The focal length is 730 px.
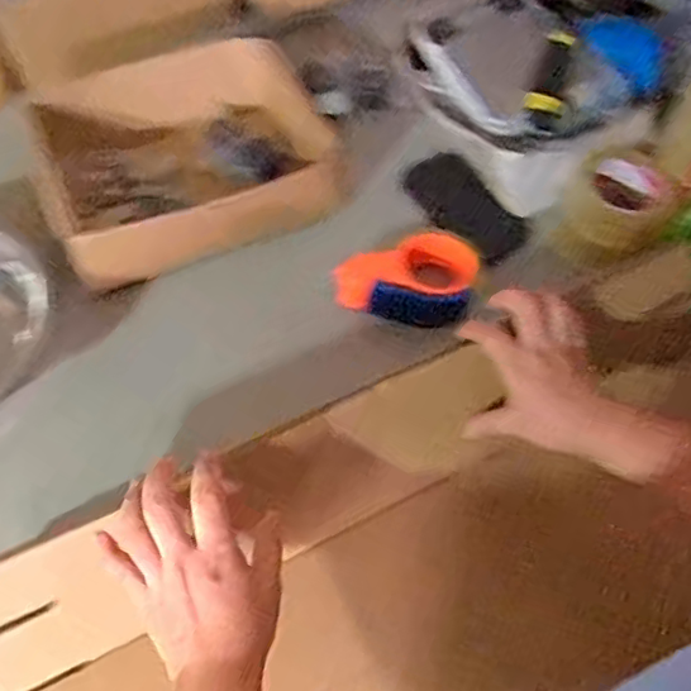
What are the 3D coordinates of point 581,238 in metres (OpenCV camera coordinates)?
(0.251, -0.114, 0.775)

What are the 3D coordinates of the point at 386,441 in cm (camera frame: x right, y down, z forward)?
(3.4, 7.8, 59.8)

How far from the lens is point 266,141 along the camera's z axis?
0.86 meters

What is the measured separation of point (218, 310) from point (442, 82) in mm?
406

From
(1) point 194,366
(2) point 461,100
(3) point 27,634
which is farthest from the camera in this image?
(2) point 461,100

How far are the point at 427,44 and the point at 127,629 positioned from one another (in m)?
0.73

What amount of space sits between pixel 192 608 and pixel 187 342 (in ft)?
1.24

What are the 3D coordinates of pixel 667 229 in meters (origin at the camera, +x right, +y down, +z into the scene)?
(0.345, -0.124, 0.780)

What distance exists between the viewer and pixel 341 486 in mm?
605

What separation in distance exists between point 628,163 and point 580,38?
16.0 centimetres

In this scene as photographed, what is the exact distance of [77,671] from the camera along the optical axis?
0.53 meters

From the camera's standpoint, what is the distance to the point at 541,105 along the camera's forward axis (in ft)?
2.59

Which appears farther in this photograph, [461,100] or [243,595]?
[461,100]

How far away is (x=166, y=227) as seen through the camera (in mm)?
720

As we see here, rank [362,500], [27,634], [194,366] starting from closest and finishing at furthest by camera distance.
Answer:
1. [27,634]
2. [362,500]
3. [194,366]

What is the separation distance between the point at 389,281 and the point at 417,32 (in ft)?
1.19

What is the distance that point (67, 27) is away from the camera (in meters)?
1.10

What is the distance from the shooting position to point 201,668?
1.446 feet

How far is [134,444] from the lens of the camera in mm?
791

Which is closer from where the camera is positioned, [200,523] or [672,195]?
[200,523]

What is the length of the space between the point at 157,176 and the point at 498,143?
405mm

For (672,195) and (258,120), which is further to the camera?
(258,120)

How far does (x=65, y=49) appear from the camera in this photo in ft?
3.70
